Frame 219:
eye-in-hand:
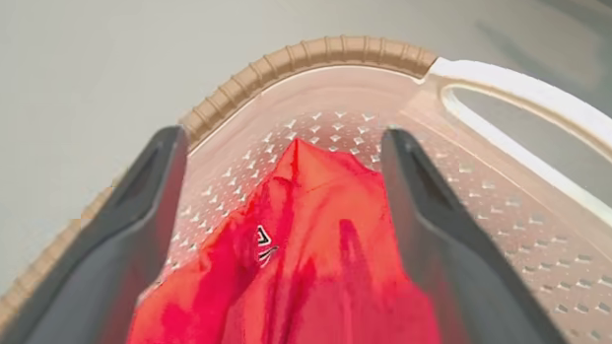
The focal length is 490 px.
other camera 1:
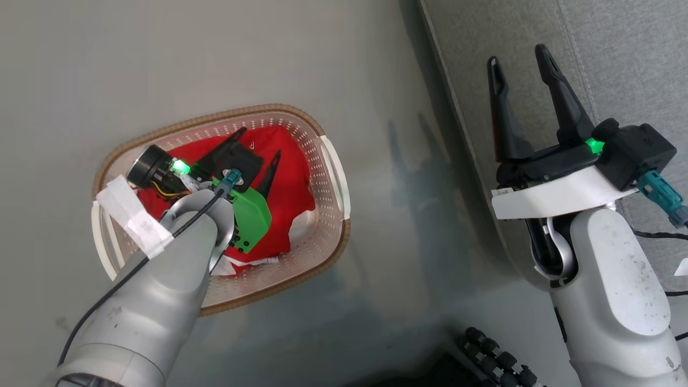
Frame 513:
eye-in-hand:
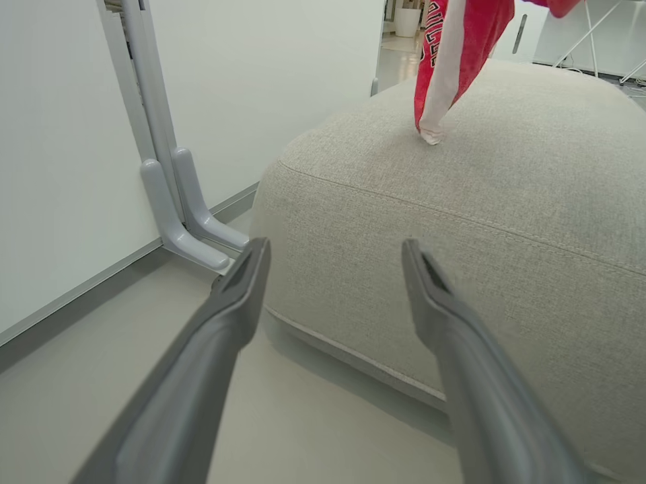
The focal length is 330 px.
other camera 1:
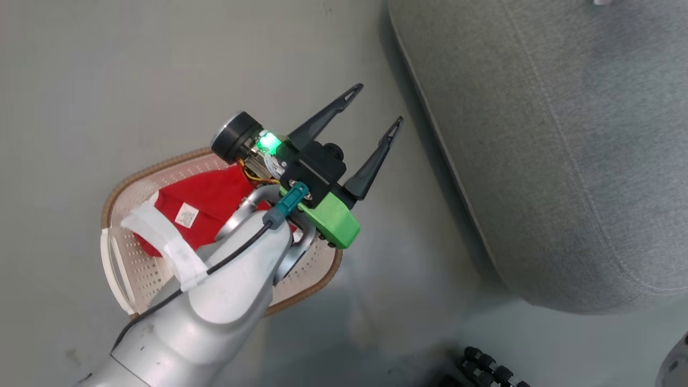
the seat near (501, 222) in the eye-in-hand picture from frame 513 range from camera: 293mm.
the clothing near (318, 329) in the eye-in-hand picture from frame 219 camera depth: 225mm.
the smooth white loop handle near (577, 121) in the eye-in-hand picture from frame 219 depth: 173mm.
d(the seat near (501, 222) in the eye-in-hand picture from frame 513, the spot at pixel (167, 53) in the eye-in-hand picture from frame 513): 579mm.
